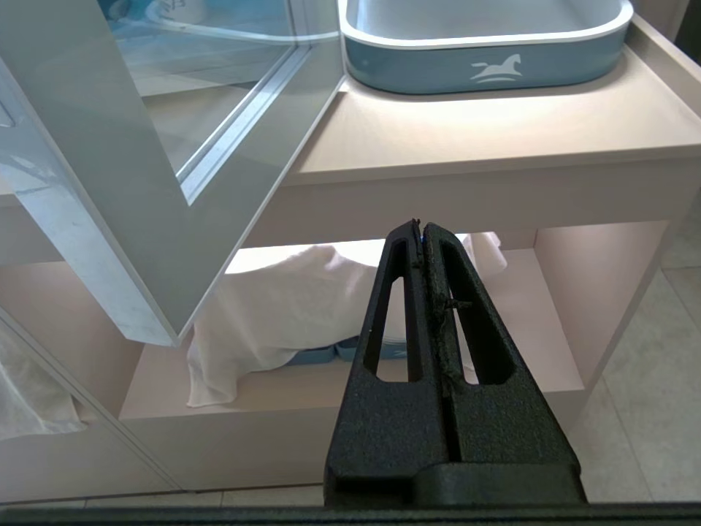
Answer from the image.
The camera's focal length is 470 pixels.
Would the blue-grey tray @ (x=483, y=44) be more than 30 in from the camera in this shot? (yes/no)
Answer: No.
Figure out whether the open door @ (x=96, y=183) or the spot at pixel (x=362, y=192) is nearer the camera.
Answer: The open door @ (x=96, y=183).
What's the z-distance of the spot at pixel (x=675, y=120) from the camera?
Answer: 45.0 cm.
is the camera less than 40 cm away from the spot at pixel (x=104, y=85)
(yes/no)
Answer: Yes.
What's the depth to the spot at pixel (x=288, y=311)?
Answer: 77.1 cm.
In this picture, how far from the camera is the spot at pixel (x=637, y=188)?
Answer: 46.7 cm.
